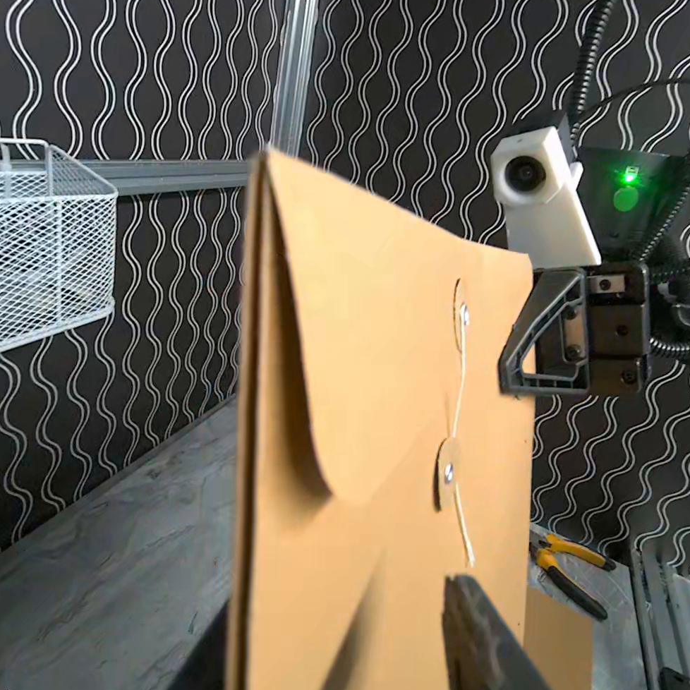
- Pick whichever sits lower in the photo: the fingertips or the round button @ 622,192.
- The fingertips
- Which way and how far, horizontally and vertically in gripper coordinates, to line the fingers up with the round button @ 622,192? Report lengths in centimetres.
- Right 13.7 centimetres / up 3.9 centimetres
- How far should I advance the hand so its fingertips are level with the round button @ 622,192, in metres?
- 0.191 metres
